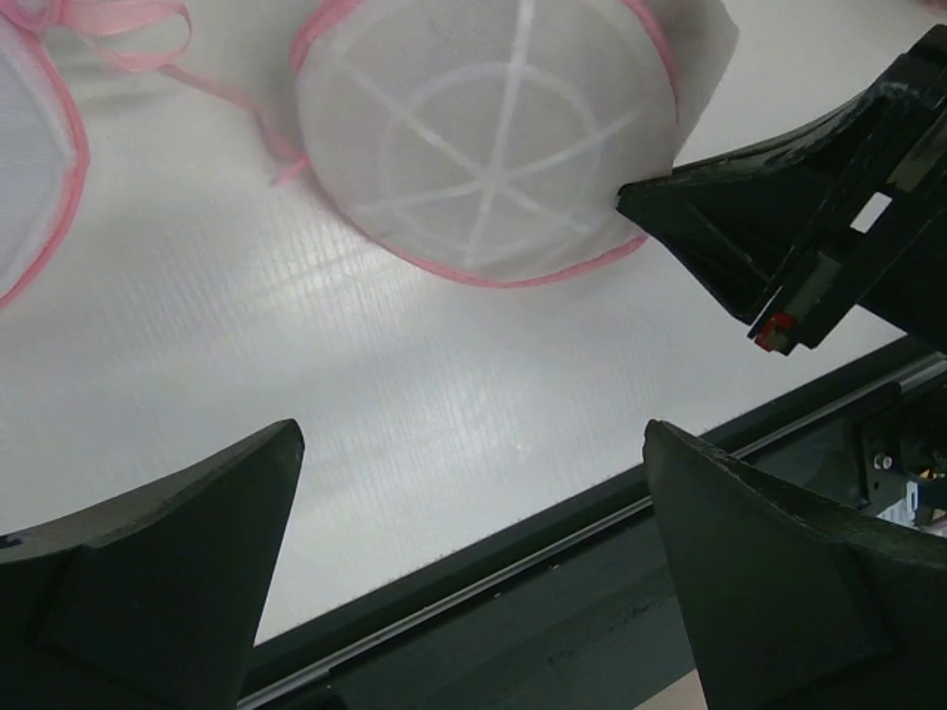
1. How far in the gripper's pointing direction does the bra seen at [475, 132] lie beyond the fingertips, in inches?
To be level with the bra seen at [475, 132], the gripper must still advance 5.6 in.
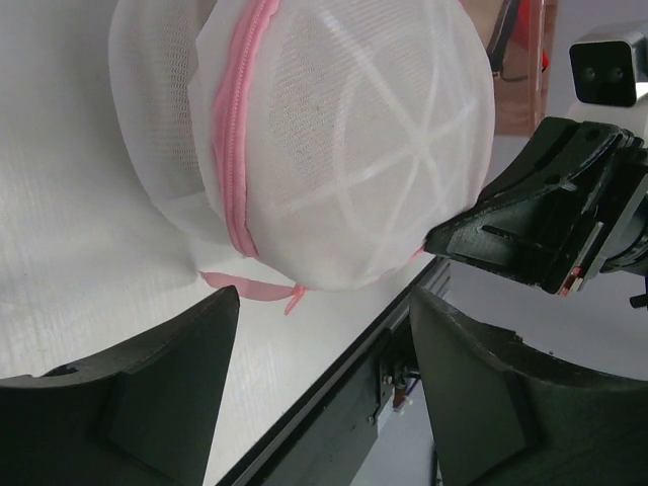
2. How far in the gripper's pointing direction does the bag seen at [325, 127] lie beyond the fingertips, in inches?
To be level with the bag seen at [325, 127], the gripper must still advance 1.6 in.
